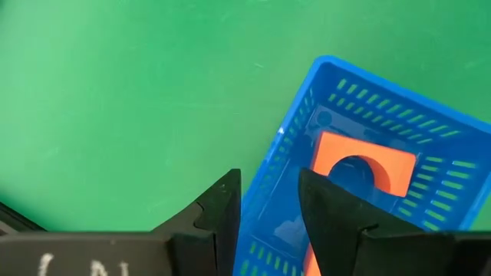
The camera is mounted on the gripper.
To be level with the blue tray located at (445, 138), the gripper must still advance 5 centimetres.
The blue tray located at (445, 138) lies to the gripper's right.
